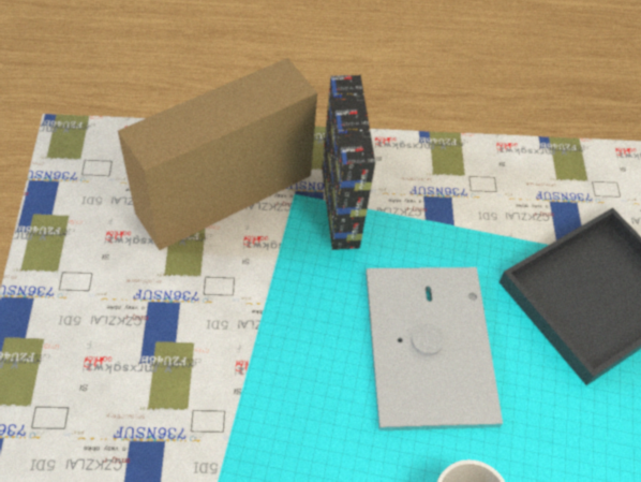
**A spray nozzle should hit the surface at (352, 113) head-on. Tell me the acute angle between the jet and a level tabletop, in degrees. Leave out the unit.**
90

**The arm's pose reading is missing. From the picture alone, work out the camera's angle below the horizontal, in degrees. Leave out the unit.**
57

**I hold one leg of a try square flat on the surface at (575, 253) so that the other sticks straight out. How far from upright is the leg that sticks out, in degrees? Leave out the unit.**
0

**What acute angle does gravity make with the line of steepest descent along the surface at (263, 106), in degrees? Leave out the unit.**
90

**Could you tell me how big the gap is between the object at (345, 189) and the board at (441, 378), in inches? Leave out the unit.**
1.4

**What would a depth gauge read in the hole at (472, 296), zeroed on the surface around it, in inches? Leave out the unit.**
0.2

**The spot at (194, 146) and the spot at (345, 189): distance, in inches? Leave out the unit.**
6.8

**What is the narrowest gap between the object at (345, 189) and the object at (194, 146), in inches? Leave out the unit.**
0.6

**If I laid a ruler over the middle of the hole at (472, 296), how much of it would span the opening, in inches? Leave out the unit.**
0.4

